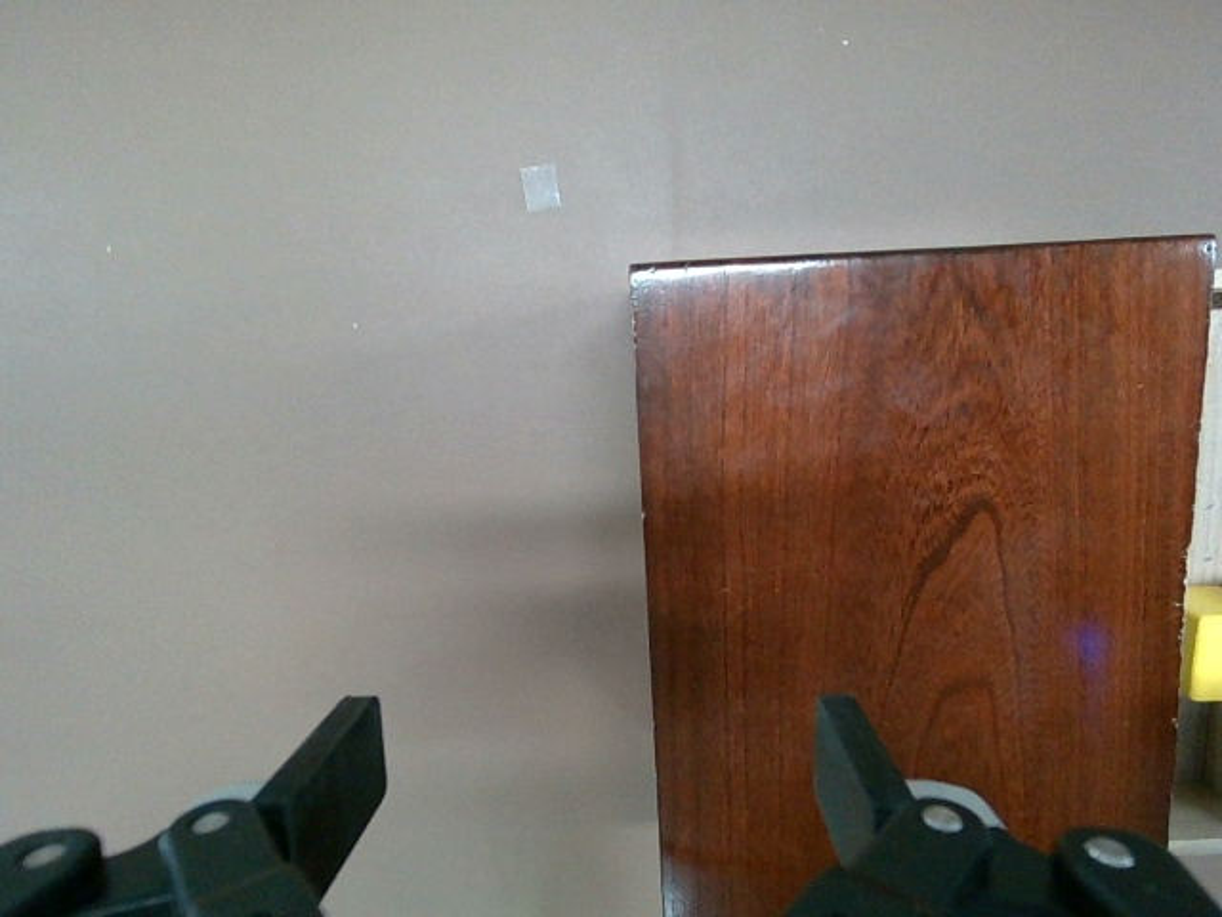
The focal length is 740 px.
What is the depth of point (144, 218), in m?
0.527
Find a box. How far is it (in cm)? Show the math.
Position in the image: (917, 575)
Endpoints: (647, 593), (1185, 565)
Apparent size = √((1185 − 647)² + (593 − 565)²) = 539 px
True size ≈ 25.2 cm
Distance from the camera = focal length × true size / apparent size = 740 × 25.2 / 539 = 34.6 cm
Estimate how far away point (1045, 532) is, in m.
0.341
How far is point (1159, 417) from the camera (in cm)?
33.2
